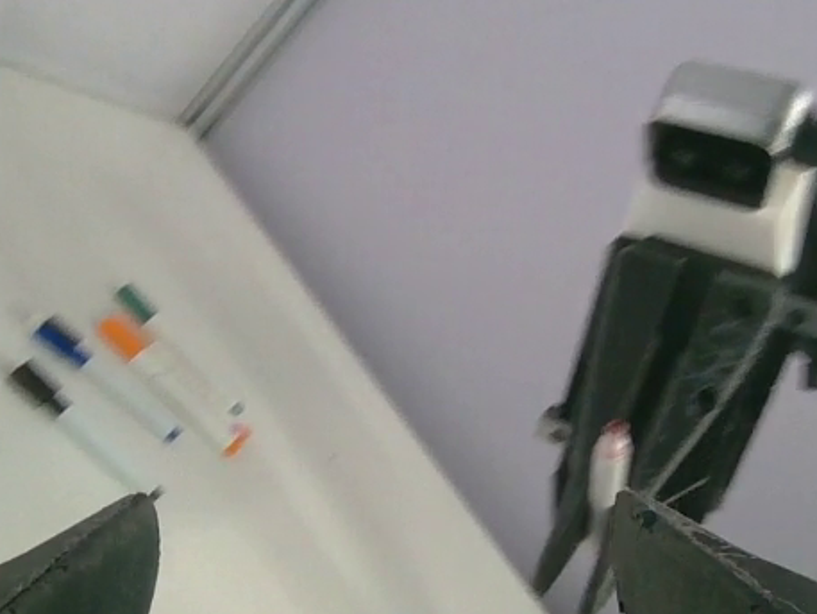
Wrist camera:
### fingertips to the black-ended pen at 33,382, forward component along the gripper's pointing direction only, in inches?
8.0 in

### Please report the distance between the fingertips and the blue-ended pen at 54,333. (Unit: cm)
37.3 cm

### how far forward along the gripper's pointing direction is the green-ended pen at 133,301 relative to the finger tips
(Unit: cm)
33.2 cm

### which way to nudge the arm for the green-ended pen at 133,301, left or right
left

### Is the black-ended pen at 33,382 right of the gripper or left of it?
left

